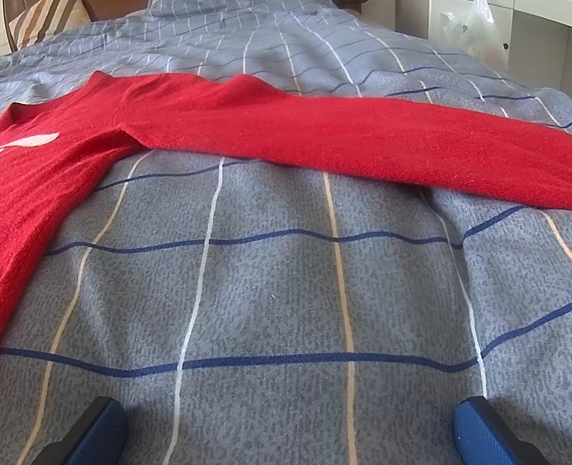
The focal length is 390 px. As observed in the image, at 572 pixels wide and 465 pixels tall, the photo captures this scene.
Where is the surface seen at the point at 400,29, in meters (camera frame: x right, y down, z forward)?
(0.559, -1.038, 1.701)

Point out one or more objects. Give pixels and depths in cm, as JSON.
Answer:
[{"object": "white desk", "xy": [502, 4], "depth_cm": 125.5}]

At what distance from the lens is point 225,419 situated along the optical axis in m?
0.088

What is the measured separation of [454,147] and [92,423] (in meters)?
0.181

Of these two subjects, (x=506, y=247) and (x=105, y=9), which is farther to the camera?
(x=105, y=9)

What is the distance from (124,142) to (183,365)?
6.60 inches

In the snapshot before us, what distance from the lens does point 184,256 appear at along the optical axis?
0.453 ft

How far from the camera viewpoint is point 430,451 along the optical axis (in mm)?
79

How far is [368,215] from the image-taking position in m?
0.152

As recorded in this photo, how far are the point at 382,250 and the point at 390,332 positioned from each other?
0.036 metres

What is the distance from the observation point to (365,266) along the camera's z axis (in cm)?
13.0

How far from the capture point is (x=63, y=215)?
6.31 inches

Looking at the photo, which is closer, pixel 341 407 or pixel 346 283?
pixel 341 407

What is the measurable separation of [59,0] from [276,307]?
2038 millimetres

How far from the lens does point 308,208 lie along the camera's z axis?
0.157 metres

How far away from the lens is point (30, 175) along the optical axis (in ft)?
0.661

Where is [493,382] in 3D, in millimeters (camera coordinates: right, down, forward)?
(61, 42, 95)
